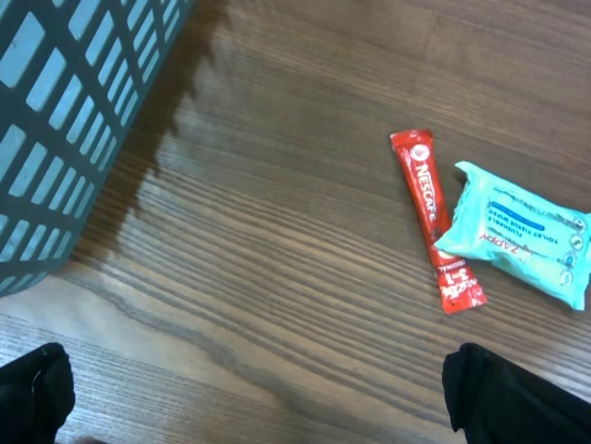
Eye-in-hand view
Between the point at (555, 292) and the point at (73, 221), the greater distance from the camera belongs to the point at (555, 292).
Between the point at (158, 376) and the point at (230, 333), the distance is 6.4 centimetres.
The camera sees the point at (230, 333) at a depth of 31.0 centimetres.
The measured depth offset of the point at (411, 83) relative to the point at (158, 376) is 6.3 centimetres.
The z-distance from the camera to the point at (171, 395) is 29.8 centimetres.
